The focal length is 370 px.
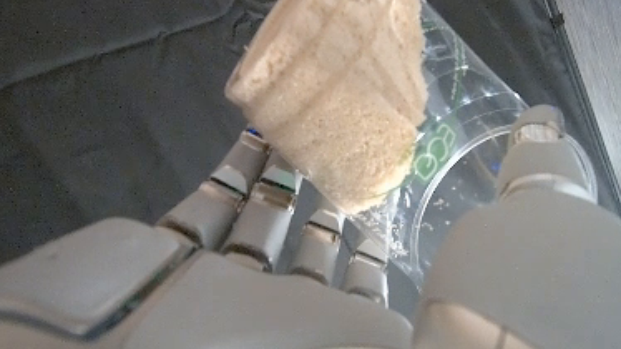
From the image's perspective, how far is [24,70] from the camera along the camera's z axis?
459 millimetres

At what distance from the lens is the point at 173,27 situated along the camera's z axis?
0.527 meters

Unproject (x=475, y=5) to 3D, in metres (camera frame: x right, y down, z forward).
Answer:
(0.378, -0.351, 0.809)

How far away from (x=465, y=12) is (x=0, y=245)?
0.864 metres

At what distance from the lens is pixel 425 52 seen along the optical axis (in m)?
0.099

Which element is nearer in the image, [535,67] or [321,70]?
[321,70]

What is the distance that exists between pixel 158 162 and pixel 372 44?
462mm

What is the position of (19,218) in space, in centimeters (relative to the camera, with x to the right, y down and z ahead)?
(-31.6, 4.6, 44.6)

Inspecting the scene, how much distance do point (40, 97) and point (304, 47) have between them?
48.2 centimetres

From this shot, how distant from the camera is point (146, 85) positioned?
0.507 meters

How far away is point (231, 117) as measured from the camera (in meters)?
0.546

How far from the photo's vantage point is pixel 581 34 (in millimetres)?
1702

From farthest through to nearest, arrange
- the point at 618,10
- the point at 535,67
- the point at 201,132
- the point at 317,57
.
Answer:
the point at 618,10 → the point at 535,67 → the point at 201,132 → the point at 317,57

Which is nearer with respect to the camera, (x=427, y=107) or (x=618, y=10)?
(x=427, y=107)

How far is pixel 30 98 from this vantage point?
45.9 cm

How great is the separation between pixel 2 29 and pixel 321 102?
512mm

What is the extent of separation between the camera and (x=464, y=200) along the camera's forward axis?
10.2 cm

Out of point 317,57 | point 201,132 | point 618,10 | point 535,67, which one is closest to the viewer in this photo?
point 317,57

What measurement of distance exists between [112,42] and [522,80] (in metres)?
0.839

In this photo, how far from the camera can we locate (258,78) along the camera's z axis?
0.093 meters

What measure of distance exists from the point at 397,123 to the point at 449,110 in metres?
0.018

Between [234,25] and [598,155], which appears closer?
[234,25]

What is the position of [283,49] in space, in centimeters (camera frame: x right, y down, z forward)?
(-0.6, -2.7, 9.0)
